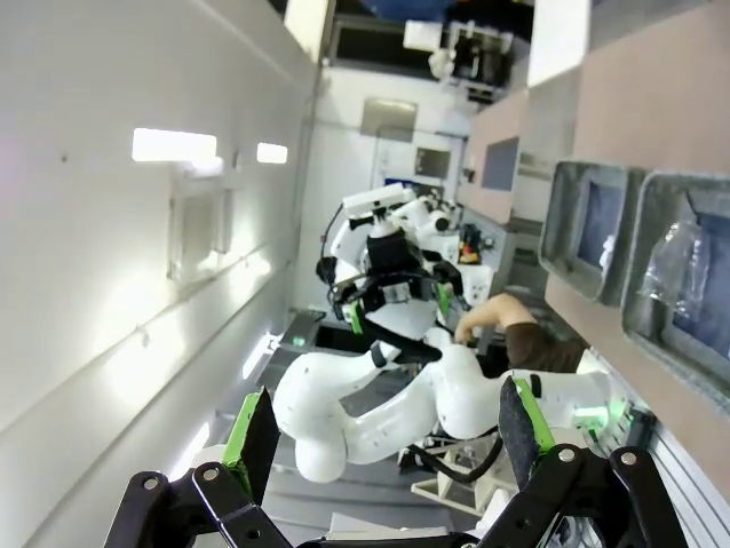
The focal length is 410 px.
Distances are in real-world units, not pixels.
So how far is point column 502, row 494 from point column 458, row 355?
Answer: 0.505 meters
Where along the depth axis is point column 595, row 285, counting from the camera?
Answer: 0.681 meters
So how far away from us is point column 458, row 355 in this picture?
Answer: 0.856 meters
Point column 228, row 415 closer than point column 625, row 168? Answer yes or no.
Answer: No
